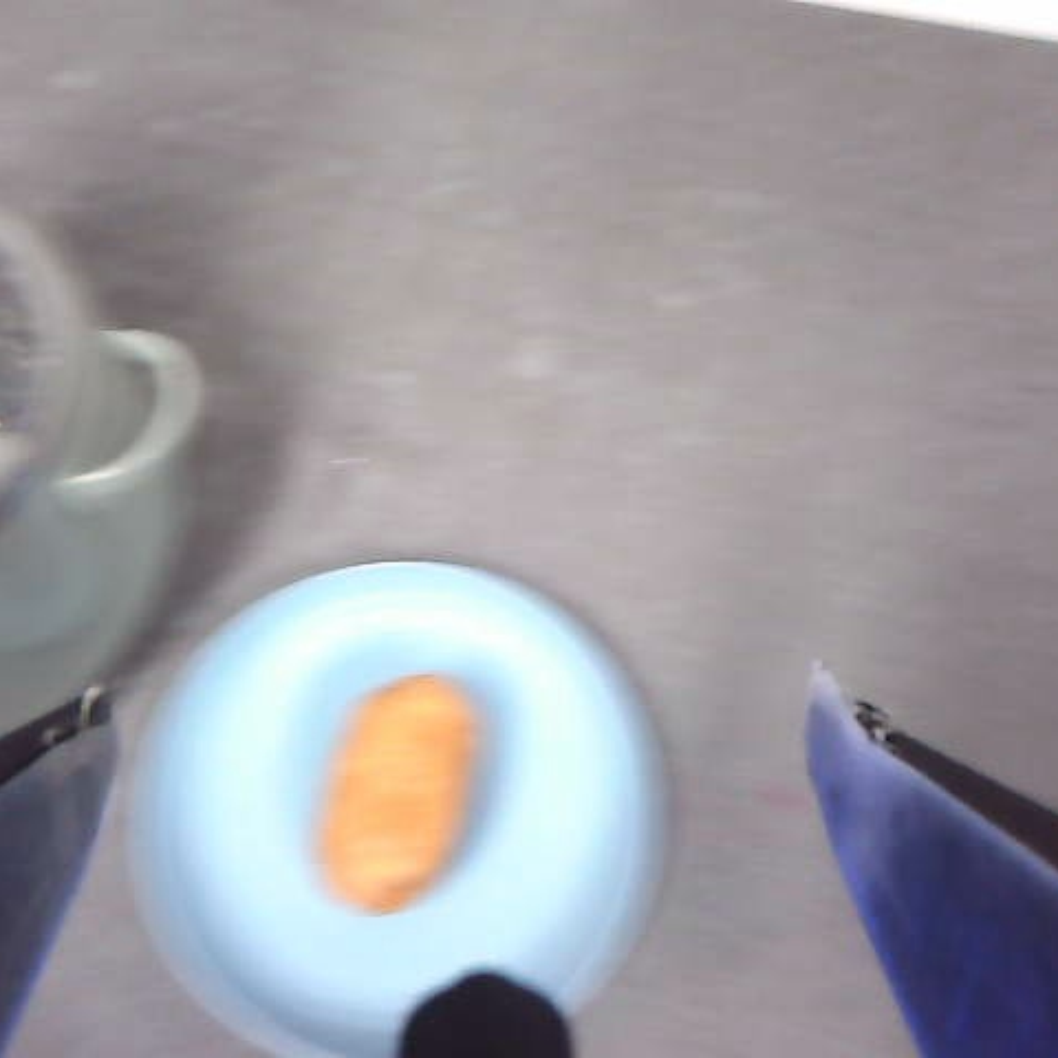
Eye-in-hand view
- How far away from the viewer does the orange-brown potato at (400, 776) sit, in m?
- about 0.361 meters
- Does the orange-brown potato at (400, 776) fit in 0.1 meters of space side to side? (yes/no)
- yes
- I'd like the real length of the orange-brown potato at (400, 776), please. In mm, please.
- about 85 millimeters
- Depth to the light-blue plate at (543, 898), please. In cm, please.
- about 39.1 centimeters
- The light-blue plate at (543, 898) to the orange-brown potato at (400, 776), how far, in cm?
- about 8.3 centimeters
